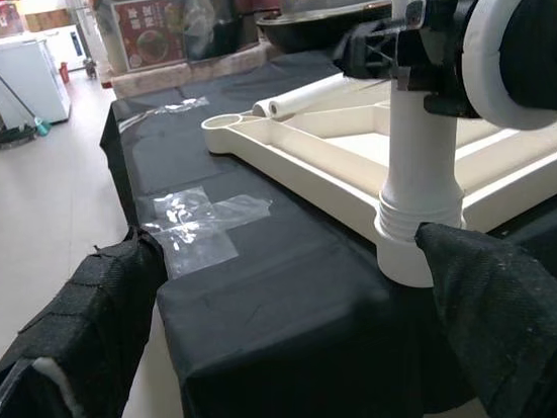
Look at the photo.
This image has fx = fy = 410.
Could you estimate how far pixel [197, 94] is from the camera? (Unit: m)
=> By my estimate, pixel [197, 94] is 0.867 m from the camera.
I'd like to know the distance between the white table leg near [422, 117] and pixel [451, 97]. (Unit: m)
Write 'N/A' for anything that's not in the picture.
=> The 3D distance between the white table leg near [422, 117] and pixel [451, 97] comes to 0.029 m.
